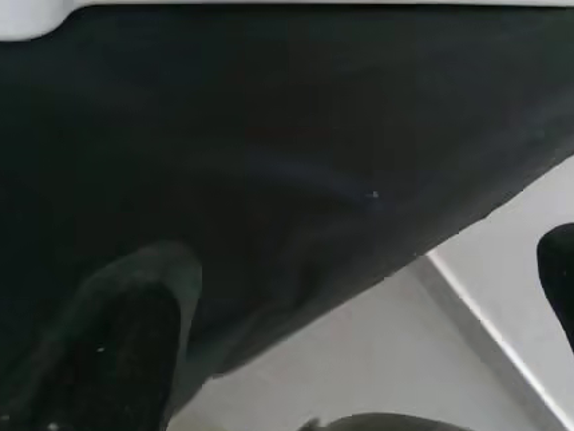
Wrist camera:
The spot at pixel (157,90) is how far from the camera? Measure in millimeters. -> 224mm
Compute the depth of the spot at pixel (388,221) in camera coordinates. Measure in millimeters. -> 237mm
does the spot at pixel (509,125) exceed 200mm in distance from the camera
Reply YES or NO. -> YES
How far is the spot at pixel (44,363) from me, looking through this camera? Measure in millimeters. -> 65mm
The spot at pixel (58,60) closer than 90mm to the lens? Reply YES or NO. -> NO
Judging from the image, how far is the spot at pixel (44,363) from the spot at pixel (58,60)? Measure in millimeters. -> 178mm
What's the camera depth reading for the spot at pixel (166,390)? Measure in millimeters. -> 84mm
